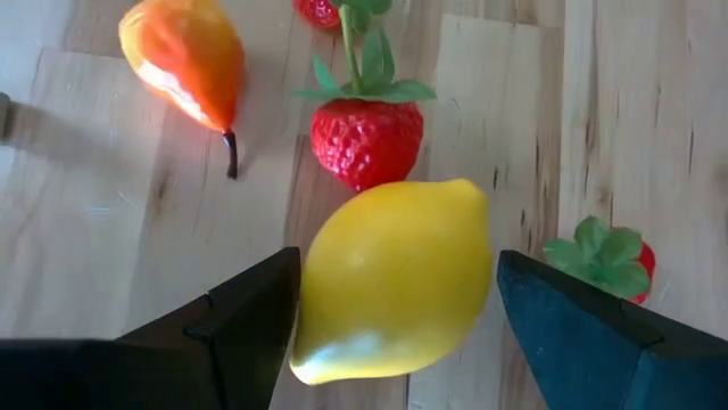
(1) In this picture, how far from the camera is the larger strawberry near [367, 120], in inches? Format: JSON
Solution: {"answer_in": 3.7}
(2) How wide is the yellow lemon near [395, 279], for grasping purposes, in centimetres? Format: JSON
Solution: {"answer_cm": 4.5}
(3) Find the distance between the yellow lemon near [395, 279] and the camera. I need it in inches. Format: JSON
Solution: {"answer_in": 3.1}
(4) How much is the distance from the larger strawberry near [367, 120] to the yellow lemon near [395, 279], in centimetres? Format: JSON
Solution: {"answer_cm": 4.1}
